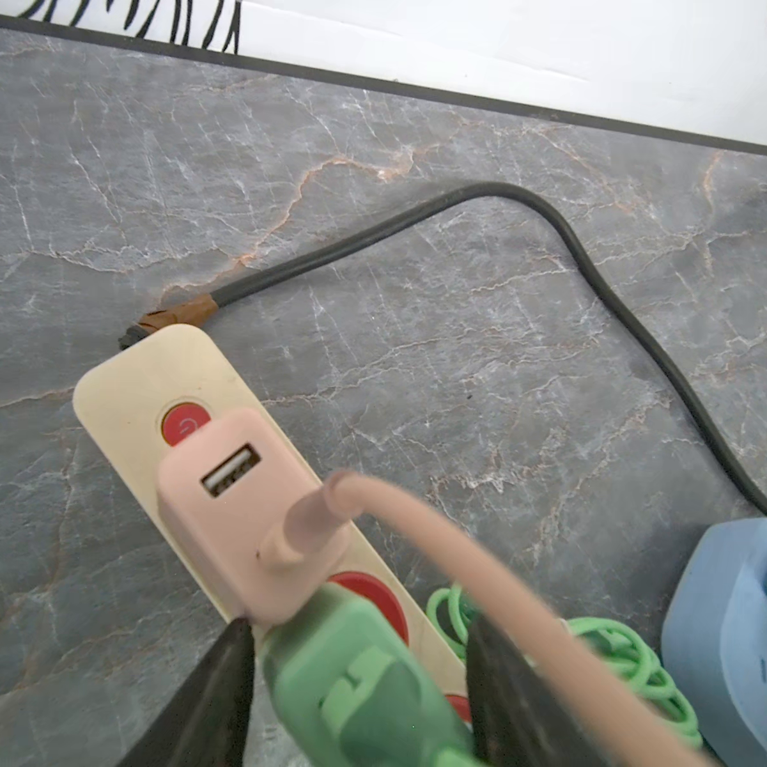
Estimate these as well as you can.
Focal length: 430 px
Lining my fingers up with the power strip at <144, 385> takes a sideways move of 7.0 centimetres to the left.
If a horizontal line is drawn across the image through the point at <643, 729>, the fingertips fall above it.
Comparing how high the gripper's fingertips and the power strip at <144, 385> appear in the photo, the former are lower.
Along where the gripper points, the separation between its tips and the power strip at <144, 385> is 6.2 centimetres.
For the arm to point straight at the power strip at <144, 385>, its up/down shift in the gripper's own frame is 2.6 centimetres up.
